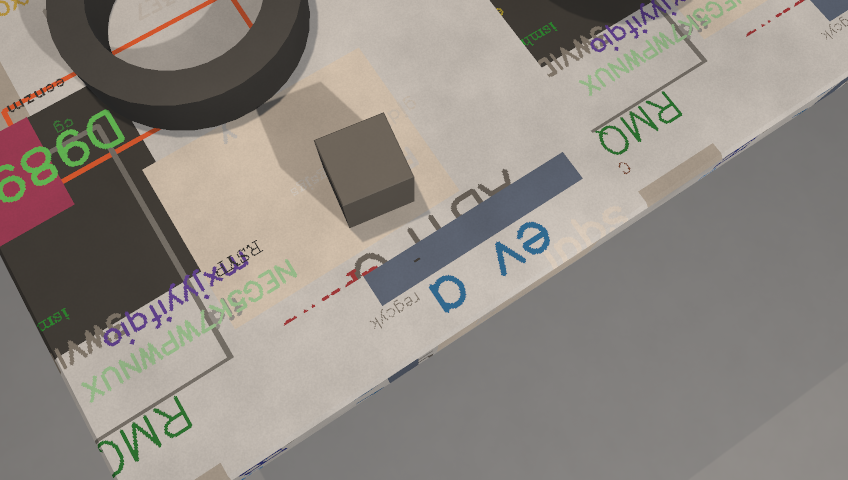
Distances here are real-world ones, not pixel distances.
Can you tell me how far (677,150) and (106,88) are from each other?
0.241m

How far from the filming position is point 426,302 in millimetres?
288

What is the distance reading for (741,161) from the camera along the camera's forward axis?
125.3 cm

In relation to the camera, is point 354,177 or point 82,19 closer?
point 354,177

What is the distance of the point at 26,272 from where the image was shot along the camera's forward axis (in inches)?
11.41

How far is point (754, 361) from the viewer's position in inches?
45.55

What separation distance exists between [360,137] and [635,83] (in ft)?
0.426

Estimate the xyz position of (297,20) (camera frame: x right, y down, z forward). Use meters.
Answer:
(-0.053, -0.093, 0.298)

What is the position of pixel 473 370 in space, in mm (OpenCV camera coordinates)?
(81, 212, 1149)

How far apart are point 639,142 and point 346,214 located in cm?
13.2

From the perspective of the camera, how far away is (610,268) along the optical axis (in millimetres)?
1198

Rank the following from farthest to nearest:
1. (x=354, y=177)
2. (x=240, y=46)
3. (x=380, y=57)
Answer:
1. (x=380, y=57)
2. (x=240, y=46)
3. (x=354, y=177)

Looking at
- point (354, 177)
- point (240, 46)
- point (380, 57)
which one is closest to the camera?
point (354, 177)

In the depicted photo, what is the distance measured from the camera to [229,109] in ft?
0.982

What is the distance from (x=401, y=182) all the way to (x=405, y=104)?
2.19 inches

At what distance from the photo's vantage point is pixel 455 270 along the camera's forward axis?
29.2cm

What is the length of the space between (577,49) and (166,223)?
7.72 inches

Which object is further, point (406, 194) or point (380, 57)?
point (380, 57)

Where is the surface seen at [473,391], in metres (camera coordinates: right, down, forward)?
(0.080, 0.245, 1.140)

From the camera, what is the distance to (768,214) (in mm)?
1227

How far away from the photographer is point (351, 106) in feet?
1.022

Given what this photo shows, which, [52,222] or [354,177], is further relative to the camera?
[52,222]

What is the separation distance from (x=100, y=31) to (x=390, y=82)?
0.424 feet
